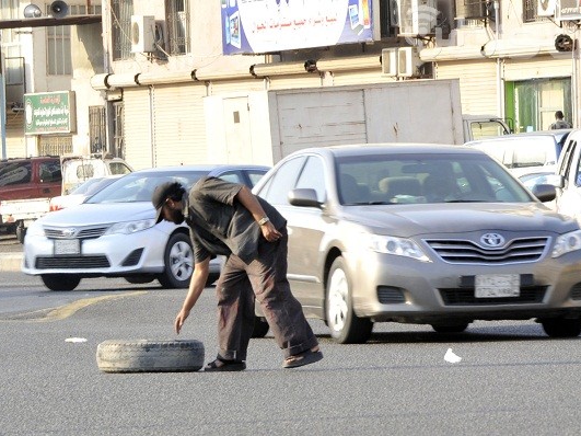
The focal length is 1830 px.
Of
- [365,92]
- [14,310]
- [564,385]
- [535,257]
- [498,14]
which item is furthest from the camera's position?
[498,14]

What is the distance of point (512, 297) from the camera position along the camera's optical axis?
12691 mm

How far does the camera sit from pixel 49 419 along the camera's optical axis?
9333mm

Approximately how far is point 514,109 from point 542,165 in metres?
13.6

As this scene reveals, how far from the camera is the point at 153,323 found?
1620cm

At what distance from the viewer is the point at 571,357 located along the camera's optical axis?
1171cm

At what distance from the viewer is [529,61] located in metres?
38.5

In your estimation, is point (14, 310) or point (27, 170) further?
point (27, 170)

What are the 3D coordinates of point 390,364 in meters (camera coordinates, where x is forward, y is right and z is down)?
(11.67, 0.64, 0.93)

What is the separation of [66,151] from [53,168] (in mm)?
19323

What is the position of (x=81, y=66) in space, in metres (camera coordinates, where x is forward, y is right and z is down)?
(57.74, -6.61, -4.79)

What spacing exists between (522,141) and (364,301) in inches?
545

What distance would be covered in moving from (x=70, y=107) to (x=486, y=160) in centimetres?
4368

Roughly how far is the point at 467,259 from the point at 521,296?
46 cm

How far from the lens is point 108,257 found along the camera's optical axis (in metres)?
20.5

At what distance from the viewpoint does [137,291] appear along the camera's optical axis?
20.5 meters

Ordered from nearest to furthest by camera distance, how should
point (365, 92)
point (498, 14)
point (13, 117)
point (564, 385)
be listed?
point (564, 385) < point (365, 92) < point (498, 14) < point (13, 117)

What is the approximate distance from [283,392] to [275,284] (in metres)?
1.24

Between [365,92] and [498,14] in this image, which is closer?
[365,92]

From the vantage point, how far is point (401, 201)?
13674 mm

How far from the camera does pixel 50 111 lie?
57.7 metres

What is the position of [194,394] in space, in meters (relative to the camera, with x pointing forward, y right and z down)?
(10.26, -0.54, 0.99)

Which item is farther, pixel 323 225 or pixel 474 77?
pixel 474 77
